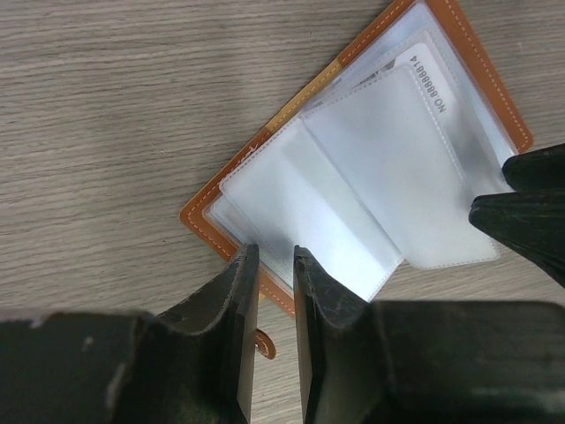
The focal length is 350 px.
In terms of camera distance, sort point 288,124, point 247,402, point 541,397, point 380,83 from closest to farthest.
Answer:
point 541,397 → point 247,402 → point 380,83 → point 288,124

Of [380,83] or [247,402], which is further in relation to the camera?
[380,83]

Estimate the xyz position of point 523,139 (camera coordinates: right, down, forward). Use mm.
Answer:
(129, -40, 184)

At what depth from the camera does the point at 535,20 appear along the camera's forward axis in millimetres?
178

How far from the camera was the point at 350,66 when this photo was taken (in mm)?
154

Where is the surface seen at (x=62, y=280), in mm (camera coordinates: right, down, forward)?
(-99, 30, 154)

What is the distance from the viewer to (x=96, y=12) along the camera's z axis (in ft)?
0.440

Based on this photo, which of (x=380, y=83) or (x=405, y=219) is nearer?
(x=380, y=83)

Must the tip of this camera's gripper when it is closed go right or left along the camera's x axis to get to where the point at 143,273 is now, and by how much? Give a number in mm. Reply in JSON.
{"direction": "left", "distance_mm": 62}

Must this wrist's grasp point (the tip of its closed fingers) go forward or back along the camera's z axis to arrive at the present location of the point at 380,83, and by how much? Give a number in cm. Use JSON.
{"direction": "back", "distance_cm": 1.9}

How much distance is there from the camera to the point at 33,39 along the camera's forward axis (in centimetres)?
13.2

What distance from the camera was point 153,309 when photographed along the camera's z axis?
16.7 centimetres

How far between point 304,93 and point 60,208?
0.117 metres

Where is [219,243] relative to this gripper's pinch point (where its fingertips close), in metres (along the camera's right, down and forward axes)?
(-0.027, -0.004, 0.014)

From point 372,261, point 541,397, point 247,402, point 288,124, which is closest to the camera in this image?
point 541,397

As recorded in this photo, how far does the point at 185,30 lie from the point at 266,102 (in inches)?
1.72

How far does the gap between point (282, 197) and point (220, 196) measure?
28 mm

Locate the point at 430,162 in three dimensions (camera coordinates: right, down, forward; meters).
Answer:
(0.059, -0.020, 0.138)

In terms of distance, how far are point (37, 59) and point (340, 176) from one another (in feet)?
0.435

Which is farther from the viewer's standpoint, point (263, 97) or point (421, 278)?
point (421, 278)

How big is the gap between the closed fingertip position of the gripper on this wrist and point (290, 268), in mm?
23

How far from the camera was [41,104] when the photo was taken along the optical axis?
0.450 ft

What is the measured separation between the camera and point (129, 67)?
0.141m

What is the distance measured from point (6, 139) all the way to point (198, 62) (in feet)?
0.271

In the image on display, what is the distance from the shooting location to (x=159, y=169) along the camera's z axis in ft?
0.502

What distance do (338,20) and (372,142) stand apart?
0.197 ft

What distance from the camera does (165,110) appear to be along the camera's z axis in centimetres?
14.8
